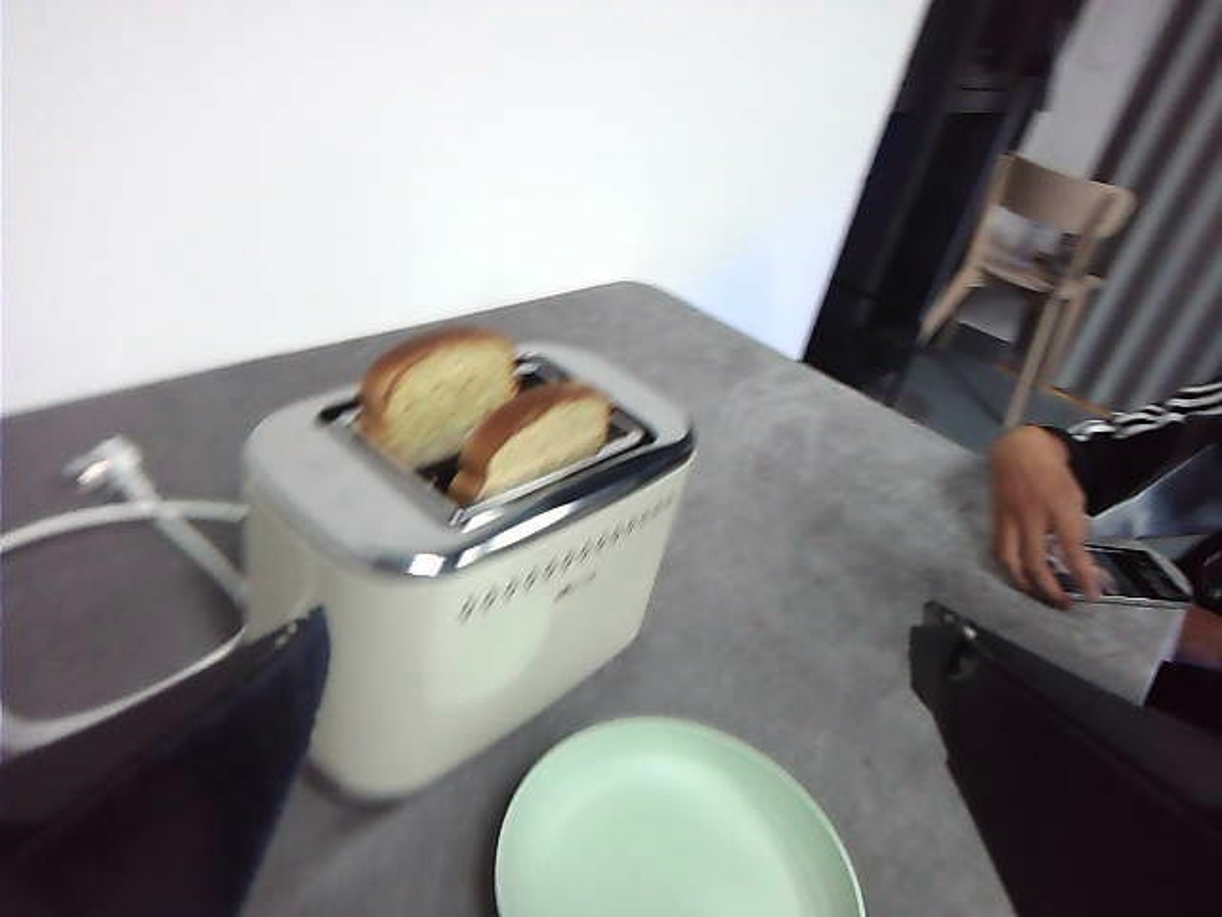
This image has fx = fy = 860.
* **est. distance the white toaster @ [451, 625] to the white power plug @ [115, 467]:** 376 mm
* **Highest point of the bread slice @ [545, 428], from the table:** 227 mm
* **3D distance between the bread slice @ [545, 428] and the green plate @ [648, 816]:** 237 mm
